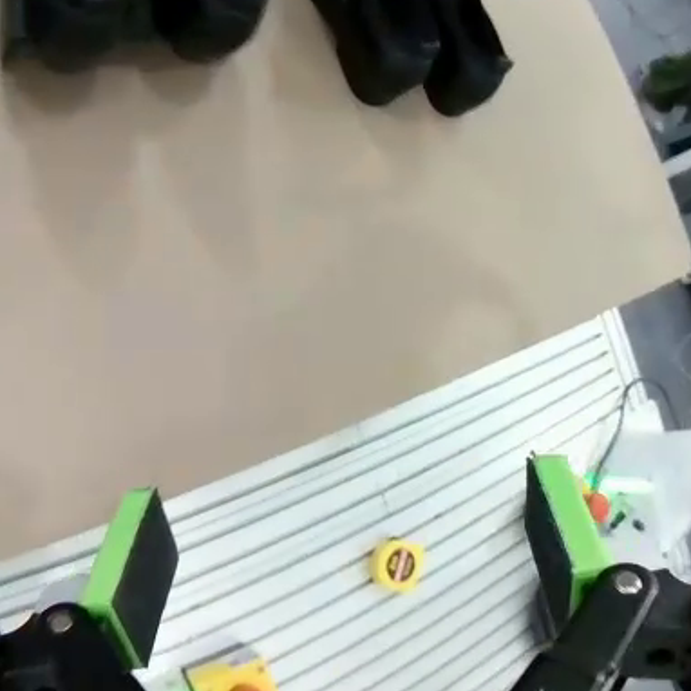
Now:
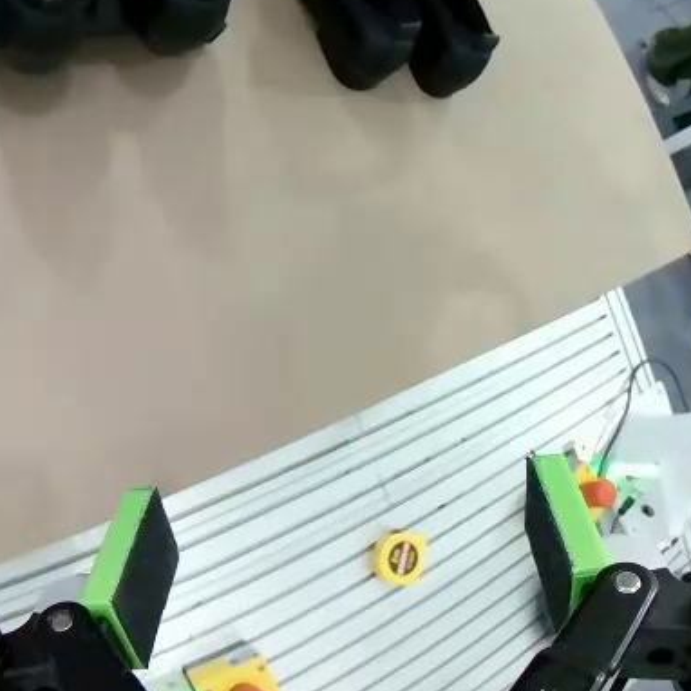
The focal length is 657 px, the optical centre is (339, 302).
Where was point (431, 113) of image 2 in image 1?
[443, 131]
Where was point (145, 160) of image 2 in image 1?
[168, 164]
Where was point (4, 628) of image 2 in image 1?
[3, 629]
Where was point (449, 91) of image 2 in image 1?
[461, 111]
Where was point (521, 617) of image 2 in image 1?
[515, 625]
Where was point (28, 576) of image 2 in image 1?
[32, 572]
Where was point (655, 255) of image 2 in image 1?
[651, 278]
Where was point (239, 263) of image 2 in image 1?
[257, 269]
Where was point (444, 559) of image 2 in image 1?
[440, 567]
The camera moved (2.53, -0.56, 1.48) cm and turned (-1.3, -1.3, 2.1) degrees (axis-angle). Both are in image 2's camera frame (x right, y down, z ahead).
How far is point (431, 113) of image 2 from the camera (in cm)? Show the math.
Same point in image 1: (443, 131)
Lens distortion: small
With the camera's turn undone = (443, 131) rotated by (1.3, 1.3, -2.1) degrees = (452, 110)
Shift in x = 452 - 431 = 21 px
Pixels from centre = 452 - 339 = 113 px
Depth = (focal length × move right - pixels from centre × move ahead) / shift = (657 × 2.53 - 113 × 1.48) / 21 = (1662.21 - 167.24) / 21 = 1494.97 / 21 = 71.2 cm
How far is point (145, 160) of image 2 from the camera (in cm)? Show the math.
Same point in image 1: (168, 164)
Lens distortion: too large to triangulate
Depth ≈ 53.7 cm
